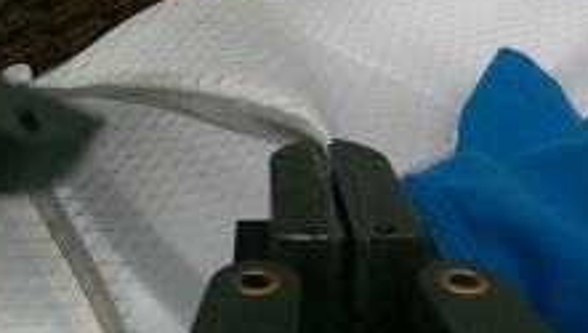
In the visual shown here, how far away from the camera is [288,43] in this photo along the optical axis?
0.249m

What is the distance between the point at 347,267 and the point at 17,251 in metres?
0.151

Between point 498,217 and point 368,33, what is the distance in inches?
5.94

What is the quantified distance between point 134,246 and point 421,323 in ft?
0.473

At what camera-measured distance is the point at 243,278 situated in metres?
0.071

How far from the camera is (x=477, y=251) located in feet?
0.417

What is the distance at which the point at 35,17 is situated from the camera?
23.3cm

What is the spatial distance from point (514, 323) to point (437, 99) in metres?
0.180

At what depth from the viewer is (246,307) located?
6.5 centimetres

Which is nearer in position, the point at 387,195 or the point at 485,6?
the point at 387,195

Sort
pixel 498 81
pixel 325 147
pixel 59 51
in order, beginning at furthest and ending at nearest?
pixel 59 51 → pixel 498 81 → pixel 325 147

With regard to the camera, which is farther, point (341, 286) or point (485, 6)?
point (485, 6)

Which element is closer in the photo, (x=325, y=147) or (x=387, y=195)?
(x=387, y=195)

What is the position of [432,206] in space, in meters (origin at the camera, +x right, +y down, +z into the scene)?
(0.031, 0.009, 0.133)

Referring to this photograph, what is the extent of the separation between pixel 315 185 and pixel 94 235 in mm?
130

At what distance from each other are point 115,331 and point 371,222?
125mm

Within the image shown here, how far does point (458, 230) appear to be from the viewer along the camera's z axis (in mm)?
129

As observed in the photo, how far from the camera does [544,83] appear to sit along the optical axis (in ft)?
0.693

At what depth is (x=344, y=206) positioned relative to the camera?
0.285 ft

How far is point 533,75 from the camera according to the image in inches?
8.35

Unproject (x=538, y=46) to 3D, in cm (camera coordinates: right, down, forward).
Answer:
(10.5, -5.2, 25.2)

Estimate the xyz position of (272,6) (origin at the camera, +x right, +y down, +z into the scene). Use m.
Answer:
(-0.010, -0.076, 0.272)

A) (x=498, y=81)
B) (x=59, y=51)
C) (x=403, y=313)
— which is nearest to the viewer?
(x=403, y=313)
